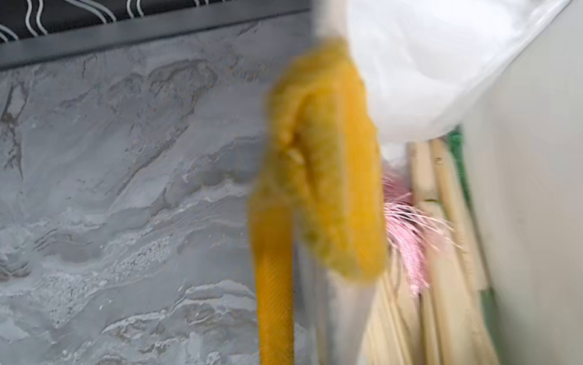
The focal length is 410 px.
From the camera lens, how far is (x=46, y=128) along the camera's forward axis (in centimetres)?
33.9

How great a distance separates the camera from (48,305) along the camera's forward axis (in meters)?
0.308

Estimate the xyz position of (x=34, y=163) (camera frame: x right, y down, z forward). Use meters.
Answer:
(-0.187, -0.014, 0.333)

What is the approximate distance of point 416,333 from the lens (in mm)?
249

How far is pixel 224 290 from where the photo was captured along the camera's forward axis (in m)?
0.301

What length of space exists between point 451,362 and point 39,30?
0.402 metres

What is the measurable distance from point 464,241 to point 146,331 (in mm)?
224

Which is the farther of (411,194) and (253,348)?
(253,348)

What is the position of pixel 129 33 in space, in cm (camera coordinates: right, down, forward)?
(-13.1, -11.7, 35.7)

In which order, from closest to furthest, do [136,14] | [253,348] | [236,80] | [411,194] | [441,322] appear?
[441,322] → [411,194] → [253,348] → [236,80] → [136,14]

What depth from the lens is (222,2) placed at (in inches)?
14.14

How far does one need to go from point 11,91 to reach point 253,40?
0.626 ft

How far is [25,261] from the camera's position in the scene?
12.45 inches

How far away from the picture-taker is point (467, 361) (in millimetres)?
239

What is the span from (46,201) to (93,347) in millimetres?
105

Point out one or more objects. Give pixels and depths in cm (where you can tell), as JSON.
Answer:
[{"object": "yellow handle", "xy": [329, 176]}, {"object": "folding fans", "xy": [441, 327], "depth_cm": 24.5}, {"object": "pink tassel", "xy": [407, 232], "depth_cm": 25.7}]

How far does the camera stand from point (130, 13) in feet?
1.202

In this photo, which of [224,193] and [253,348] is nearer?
[253,348]
